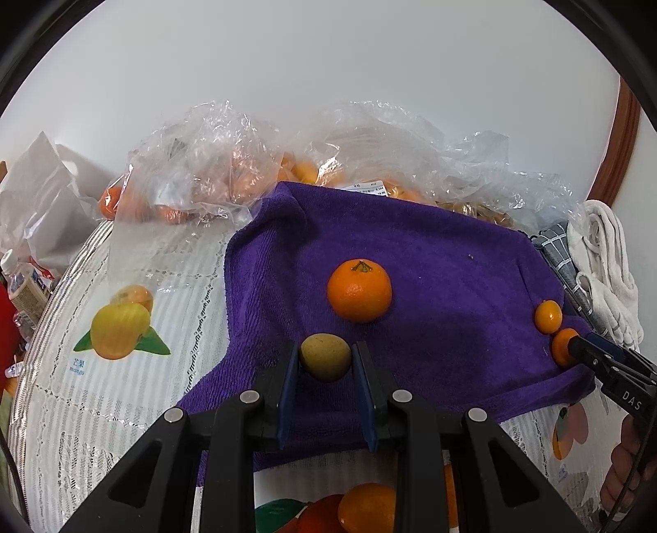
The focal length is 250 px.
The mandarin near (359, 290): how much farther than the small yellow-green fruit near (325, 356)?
around 0.041 m

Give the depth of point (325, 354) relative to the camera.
around 0.109 m

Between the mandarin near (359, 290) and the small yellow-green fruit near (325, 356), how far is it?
around 0.054 m

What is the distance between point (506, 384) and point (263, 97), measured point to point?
around 0.399 m

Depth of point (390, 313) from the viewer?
around 0.178 m

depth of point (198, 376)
around 0.128 m

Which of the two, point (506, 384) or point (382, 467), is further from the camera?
point (506, 384)

